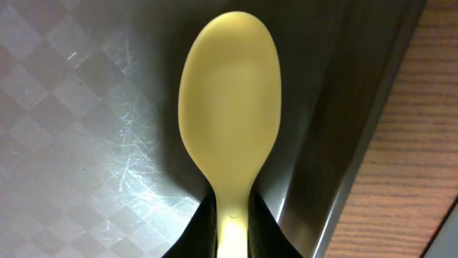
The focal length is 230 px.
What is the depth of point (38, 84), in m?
0.081
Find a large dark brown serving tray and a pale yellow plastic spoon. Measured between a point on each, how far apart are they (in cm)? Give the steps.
Large dark brown serving tray: pixel (71, 107), depth ~ 8.4 cm
Pale yellow plastic spoon: pixel (229, 100), depth ~ 7.3 cm
Offset in the image plane ~ 5.7 cm
Depth offset = 8.4 - 7.3 = 1.1 cm
Straight-line distance = sqrt(offset in the image plane**2 + depth offset**2) = sqrt(5.7**2 + 1.1**2) = 5.8 cm
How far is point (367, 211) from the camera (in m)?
0.103
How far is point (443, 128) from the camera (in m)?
0.090
